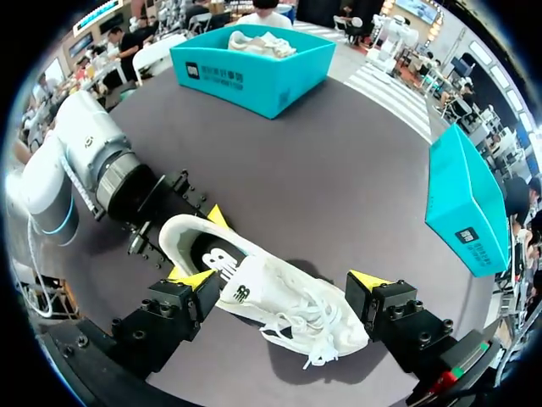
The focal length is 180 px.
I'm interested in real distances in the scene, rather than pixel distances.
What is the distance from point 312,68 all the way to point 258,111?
0.179 meters

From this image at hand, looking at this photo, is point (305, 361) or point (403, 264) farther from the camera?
point (403, 264)

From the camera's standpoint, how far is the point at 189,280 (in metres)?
0.083

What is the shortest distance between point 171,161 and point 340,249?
0.345 meters

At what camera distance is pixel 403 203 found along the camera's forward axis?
31.5cm

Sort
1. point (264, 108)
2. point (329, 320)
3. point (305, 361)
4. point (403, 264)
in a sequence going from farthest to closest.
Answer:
point (264, 108), point (403, 264), point (305, 361), point (329, 320)

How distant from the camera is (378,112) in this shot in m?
0.422

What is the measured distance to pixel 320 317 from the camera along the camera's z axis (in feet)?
0.498

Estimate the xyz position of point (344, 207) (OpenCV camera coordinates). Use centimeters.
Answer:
(10.5, -0.2, 29.5)

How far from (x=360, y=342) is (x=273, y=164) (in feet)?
1.012

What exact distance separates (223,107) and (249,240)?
31.2cm

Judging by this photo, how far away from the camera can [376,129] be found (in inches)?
15.25

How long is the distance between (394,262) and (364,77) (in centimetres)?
303.5

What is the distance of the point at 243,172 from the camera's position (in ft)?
0.971

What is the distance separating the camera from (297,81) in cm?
31.9

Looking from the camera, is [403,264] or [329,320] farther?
[403,264]

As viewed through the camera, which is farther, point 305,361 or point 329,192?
point 329,192

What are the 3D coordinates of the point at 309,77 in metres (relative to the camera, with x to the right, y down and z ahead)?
(0.065, -0.323, 0.351)

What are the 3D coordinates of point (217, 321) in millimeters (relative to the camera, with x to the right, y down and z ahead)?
(-95, 164, 208)

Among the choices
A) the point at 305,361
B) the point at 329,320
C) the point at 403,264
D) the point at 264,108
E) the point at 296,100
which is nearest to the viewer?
the point at 329,320

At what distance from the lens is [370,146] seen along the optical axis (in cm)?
35.9

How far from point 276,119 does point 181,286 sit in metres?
0.365

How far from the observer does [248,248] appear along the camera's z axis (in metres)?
0.171
